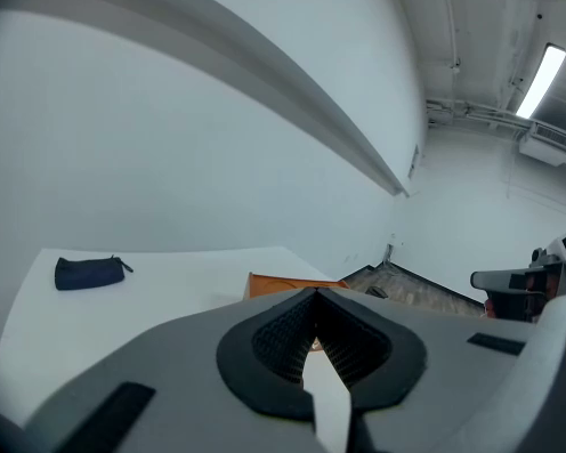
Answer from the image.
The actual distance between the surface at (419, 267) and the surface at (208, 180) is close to 3.45 m.
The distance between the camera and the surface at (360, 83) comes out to 0.71 m.
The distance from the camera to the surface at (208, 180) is 0.65 m.
